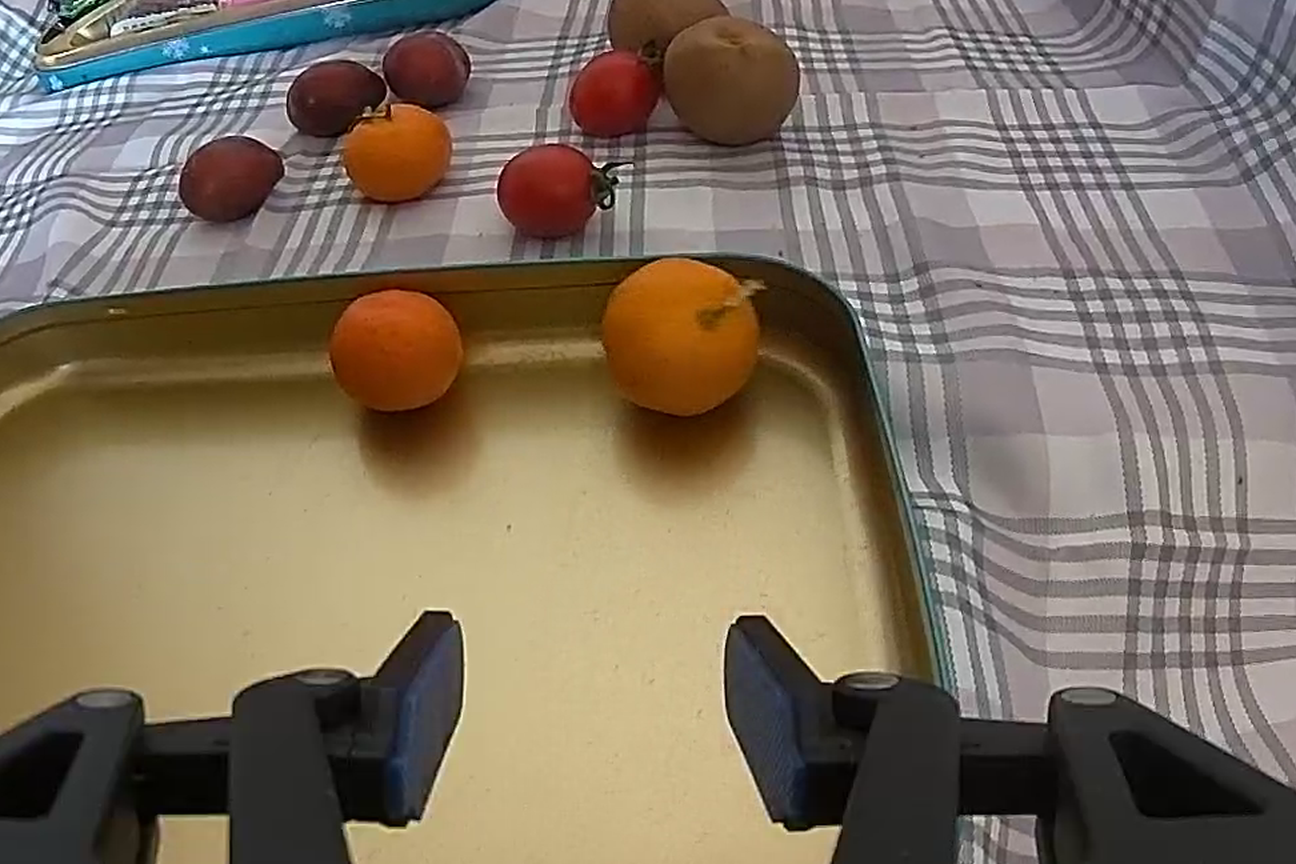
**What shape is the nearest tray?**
Rectangular with rounded corners

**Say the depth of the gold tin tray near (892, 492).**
23.2 centimeters

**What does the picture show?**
A gripper is over a gold-coloured tray holding two round orange items, with more fruit and tomatoes on a plaid cloth behind it.

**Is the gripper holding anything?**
No, its jaws are open and empty.

